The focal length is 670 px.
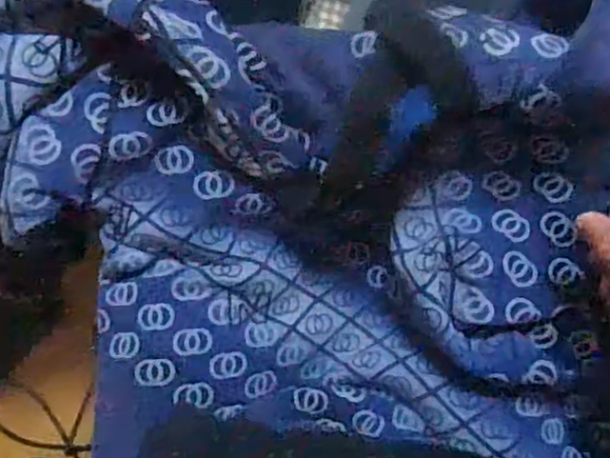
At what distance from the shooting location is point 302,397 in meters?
0.529

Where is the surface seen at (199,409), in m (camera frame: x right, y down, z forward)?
(-0.077, 0.134, 0.501)

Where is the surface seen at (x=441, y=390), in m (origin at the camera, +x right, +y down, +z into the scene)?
(0.107, 0.127, 0.517)

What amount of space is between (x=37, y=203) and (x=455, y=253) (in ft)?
0.944

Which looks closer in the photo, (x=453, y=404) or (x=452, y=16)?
(x=452, y=16)

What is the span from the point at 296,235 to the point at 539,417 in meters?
0.244

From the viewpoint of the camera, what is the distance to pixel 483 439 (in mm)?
508

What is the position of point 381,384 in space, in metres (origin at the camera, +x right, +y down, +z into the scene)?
(0.062, 0.125, 0.534)

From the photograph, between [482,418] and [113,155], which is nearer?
[113,155]

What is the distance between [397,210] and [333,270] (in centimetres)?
8.3

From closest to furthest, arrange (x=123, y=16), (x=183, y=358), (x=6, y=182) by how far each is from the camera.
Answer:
1. (x=123, y=16)
2. (x=6, y=182)
3. (x=183, y=358)

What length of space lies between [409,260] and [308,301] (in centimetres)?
10.5

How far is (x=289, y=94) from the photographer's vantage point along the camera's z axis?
0.477m

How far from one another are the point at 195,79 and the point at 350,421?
0.950 feet

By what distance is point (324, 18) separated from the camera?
529mm

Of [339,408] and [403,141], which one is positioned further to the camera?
[339,408]

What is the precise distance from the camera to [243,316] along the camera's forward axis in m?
0.523

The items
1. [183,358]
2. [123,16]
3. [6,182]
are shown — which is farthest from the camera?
[183,358]

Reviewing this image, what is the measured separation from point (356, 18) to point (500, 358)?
0.908 ft

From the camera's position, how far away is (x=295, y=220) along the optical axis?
507 millimetres

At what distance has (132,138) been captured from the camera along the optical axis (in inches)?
18.05

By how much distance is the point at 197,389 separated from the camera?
1.651 feet

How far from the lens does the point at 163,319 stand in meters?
0.509
